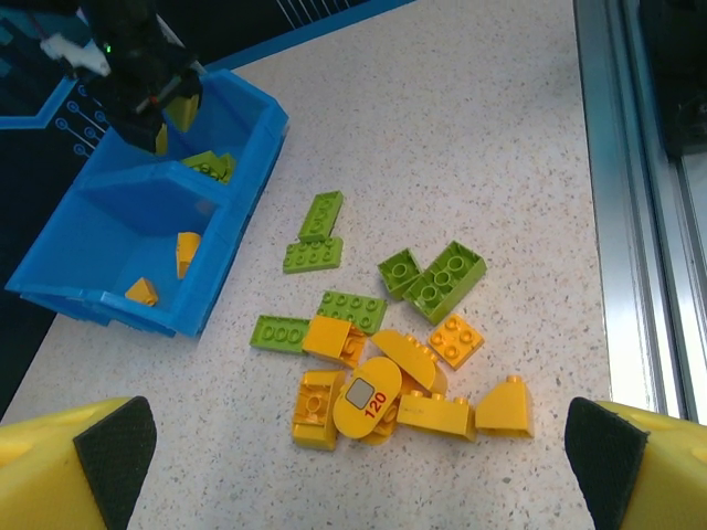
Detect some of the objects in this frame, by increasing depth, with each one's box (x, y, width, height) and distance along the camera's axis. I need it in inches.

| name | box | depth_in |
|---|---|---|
| yellow toy block | [476, 375, 58, 62] | 10.5 |
| yellow toy block | [398, 391, 78, 51] | 11.2 |
| yellow toy block | [371, 330, 76, 65] | 12.1 |
| yellow toy block | [334, 357, 68, 82] | 12.3 |
| yellow toy block | [360, 398, 40, 48] | 12.4 |
| yellow toy block | [429, 315, 55, 55] | 12.8 |
| yellow toy block | [292, 371, 53, 80] | 13.0 |
| green toy block | [403, 241, 83, 84] | 13.4 |
| yellow toy block | [303, 316, 63, 52] | 13.9 |
| green toy block | [378, 248, 43, 52] | 14.7 |
| green toy block | [317, 290, 70, 45] | 14.8 |
| green toy block | [250, 315, 59, 41] | 15.8 |
| green toy block | [283, 237, 61, 37] | 17.3 |
| green toy block | [298, 191, 46, 51] | 17.6 |
| yellow toy block | [176, 232, 25, 47] | 19.9 |
| yellow toy block | [125, 277, 34, 29] | 20.7 |
| green toy block | [182, 151, 54, 33] | 21.6 |
| blue plastic bin | [7, 72, 280, 264] | 22.7 |

